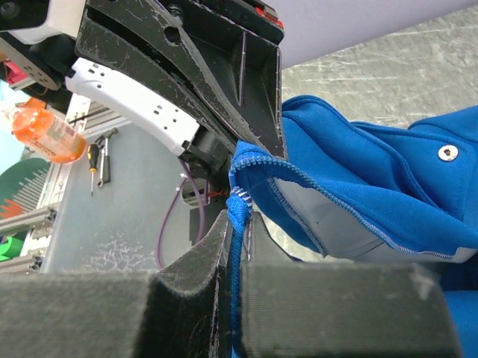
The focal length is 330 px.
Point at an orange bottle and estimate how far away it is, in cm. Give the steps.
Position in the image: (38, 128)
Edge pixels: (35, 149), (56, 117)
Span in the image = sqrt((56 - 35)**2 + (149 - 117)**2) = 38 px
Real span ~ 9.6 cm
Distance = focal length * real span / span in the image = 330 * 9.6 / 38 = 83.4 cm
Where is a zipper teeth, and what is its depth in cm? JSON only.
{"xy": [247, 162], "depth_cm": 13.9}
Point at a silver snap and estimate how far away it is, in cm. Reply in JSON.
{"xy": [447, 153], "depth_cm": 25.0}
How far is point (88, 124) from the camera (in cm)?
93.9
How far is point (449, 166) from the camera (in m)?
0.245
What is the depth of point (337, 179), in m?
0.207
